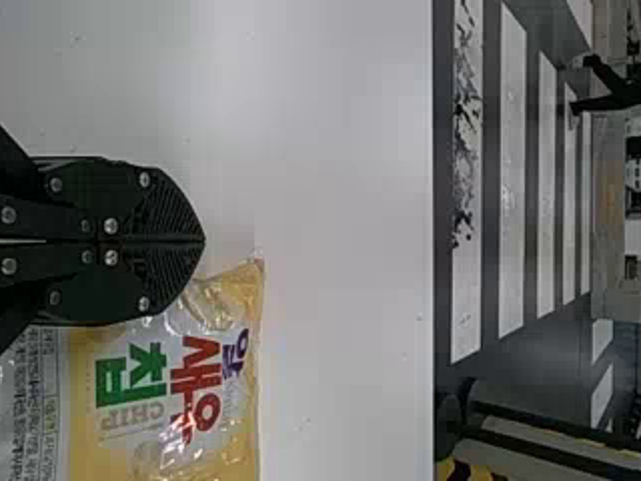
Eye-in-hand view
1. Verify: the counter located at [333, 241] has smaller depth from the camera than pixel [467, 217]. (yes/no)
yes
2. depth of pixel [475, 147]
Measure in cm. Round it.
253 cm, roughly.
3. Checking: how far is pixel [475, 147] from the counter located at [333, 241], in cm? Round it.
Roughly 241 cm in a straight line.
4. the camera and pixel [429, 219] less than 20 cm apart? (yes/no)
no
